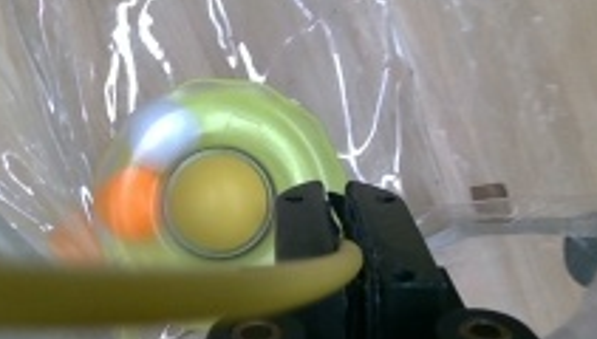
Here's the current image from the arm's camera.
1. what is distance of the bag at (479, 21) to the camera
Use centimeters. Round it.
The bag at (479, 21) is at a depth of 37 cm.
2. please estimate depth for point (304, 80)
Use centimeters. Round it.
Point (304, 80) has a depth from the camera of 33 cm.
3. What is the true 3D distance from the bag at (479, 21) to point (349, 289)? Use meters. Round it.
The distance separating the bag at (479, 21) and point (349, 289) is roughly 0.32 m.
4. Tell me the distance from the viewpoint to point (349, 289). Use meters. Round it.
The range from the camera to point (349, 289) is 0.08 m.
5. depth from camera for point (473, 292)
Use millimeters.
Point (473, 292) has a depth from the camera of 354 mm.
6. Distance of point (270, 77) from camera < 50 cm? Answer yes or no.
Yes.
